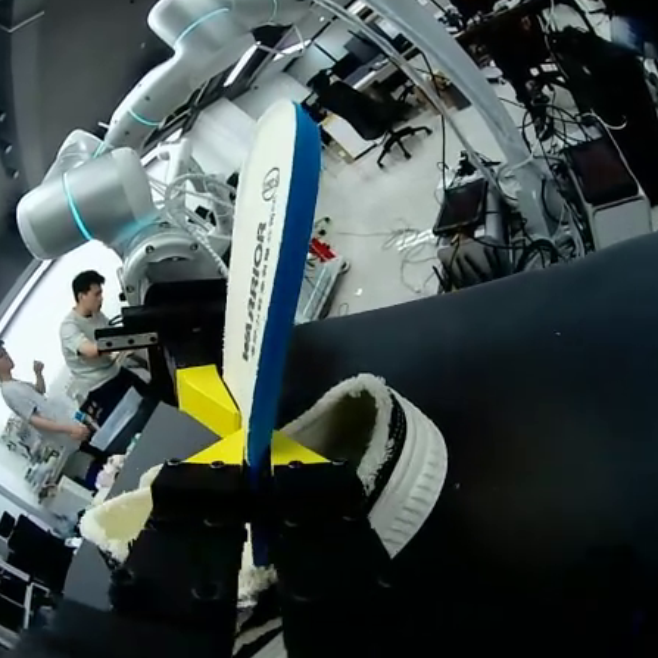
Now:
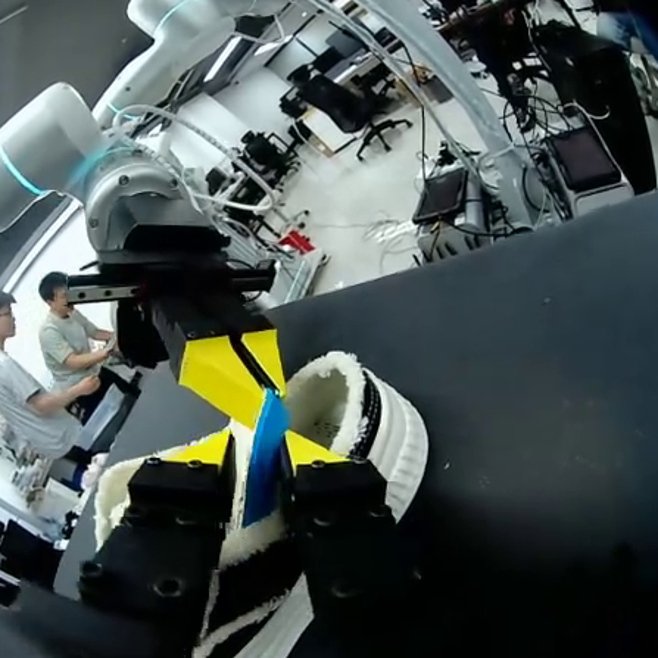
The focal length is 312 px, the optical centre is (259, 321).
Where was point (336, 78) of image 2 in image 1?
[355, 84]
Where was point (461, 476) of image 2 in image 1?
[475, 493]
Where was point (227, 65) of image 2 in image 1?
[246, 69]
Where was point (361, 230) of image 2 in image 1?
[381, 239]
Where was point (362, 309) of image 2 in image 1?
[389, 331]
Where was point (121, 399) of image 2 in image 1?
[139, 402]
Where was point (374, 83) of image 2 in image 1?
[393, 88]
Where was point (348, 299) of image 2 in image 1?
[374, 319]
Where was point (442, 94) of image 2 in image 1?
[460, 102]
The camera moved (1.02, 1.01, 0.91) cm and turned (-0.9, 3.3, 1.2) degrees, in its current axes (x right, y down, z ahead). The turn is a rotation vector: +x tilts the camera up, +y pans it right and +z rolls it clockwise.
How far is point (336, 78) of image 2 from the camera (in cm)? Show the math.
Match in image 1: (355, 84)
Lens distortion: too large to triangulate
Estimated depth ~ 278.4 cm
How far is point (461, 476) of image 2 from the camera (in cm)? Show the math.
Match in image 1: (475, 493)
Lens distortion: too large to triangulate
Estimated depth ~ 9.7 cm
